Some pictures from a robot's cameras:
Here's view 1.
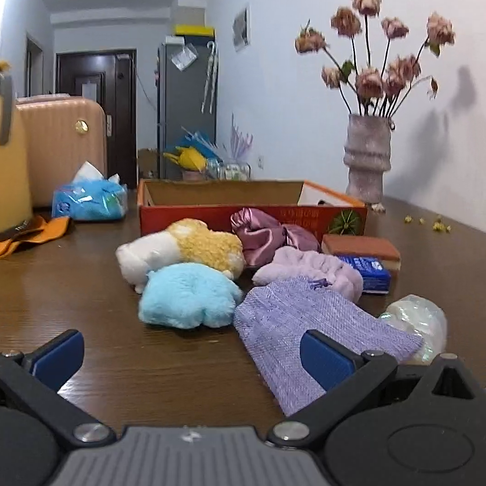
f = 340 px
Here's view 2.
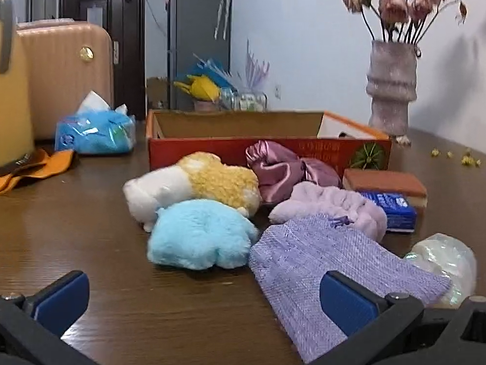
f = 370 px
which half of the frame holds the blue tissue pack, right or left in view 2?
right
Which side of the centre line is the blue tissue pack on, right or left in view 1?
right
